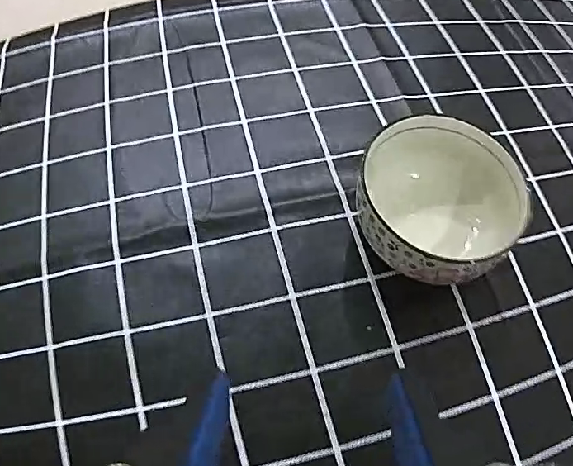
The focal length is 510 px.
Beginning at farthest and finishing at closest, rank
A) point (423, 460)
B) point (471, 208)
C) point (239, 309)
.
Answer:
point (471, 208), point (239, 309), point (423, 460)

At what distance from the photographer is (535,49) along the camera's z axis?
0.42 meters

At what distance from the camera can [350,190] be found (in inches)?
12.85

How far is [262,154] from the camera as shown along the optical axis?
33.7cm

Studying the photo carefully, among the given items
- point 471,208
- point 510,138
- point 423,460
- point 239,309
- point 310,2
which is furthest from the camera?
point 310,2

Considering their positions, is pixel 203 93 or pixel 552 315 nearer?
pixel 552 315

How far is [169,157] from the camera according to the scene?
1.091 feet

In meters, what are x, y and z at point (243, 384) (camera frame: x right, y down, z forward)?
(-0.023, 0.081, 0.263)

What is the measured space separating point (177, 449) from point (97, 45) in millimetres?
388

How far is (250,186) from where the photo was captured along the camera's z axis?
32.4 centimetres

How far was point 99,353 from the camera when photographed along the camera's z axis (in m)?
0.27

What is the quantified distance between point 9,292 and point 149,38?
0.773 feet

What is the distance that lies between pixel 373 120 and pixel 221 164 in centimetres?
11.4

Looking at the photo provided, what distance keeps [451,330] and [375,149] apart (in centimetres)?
11.4

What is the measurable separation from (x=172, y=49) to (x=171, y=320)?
22.8 centimetres

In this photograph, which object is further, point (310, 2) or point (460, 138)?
point (310, 2)

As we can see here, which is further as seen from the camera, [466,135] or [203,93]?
[203,93]

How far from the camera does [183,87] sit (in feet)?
1.20

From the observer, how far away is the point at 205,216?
31.2 centimetres

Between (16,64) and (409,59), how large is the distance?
33.5 cm

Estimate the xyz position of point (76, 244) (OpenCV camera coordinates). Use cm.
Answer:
(-13.2, 0.7, 29.8)

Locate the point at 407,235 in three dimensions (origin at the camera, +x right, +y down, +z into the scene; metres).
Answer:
(0.075, 0.001, 0.308)

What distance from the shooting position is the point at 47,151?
33.3 centimetres
